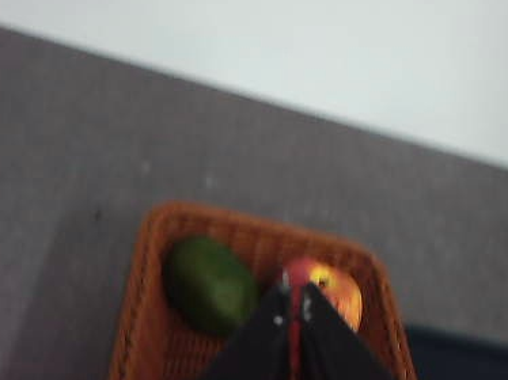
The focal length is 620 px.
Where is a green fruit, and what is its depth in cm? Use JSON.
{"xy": [211, 285], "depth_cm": 42.5}
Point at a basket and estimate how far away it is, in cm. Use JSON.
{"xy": [160, 356], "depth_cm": 41.5}
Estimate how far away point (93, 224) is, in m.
0.513
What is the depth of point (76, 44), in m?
0.733
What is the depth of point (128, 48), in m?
0.742
